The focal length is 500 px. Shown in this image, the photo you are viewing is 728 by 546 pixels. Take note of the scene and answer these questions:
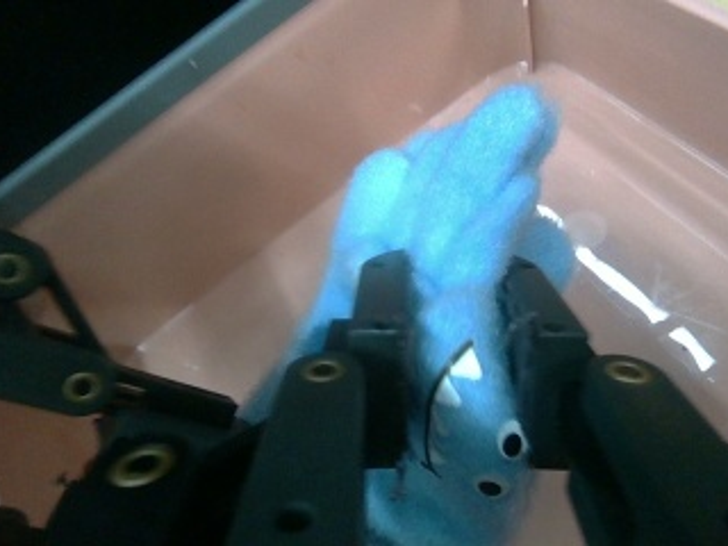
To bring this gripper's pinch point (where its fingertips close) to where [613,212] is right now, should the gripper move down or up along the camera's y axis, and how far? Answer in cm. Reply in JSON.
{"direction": "up", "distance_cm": 2.9}

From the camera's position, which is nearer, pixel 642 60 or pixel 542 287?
pixel 542 287

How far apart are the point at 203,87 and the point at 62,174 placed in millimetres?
52

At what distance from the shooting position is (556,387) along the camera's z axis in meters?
0.071

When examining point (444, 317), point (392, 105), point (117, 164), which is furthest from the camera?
point (392, 105)

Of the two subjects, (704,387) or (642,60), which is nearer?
(704,387)

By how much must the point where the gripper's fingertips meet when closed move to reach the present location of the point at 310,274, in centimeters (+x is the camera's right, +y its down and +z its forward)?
(-3.9, -0.6, 9.9)

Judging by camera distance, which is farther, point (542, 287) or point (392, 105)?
point (392, 105)

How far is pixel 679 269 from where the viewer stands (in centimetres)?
15.9

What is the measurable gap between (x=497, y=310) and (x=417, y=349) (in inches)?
0.57

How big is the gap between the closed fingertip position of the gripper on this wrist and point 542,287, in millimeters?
32

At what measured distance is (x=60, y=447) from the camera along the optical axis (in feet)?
0.619

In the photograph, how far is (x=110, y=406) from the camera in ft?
0.278

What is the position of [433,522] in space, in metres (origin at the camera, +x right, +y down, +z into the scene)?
(0.011, 0.040, 0.078)

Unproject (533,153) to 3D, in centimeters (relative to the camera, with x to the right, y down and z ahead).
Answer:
(2.7, -1.9, 7.8)

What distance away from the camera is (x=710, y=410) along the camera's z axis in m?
0.140

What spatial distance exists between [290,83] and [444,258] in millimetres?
124

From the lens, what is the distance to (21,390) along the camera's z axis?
0.083m

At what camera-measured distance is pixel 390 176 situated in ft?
0.360

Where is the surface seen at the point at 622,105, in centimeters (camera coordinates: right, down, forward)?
(10.3, -6.7, 19.0)

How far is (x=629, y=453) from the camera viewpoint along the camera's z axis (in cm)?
5.3

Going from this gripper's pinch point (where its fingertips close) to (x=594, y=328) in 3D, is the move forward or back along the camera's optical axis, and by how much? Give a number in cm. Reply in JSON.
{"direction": "forward", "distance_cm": 4.9}

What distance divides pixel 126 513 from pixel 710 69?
185mm

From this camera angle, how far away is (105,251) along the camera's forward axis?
0.185 meters

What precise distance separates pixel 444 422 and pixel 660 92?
0.521 feet

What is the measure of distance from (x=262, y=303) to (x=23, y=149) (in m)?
0.103

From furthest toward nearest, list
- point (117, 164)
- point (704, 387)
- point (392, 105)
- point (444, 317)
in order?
point (392, 105) → point (117, 164) → point (704, 387) → point (444, 317)
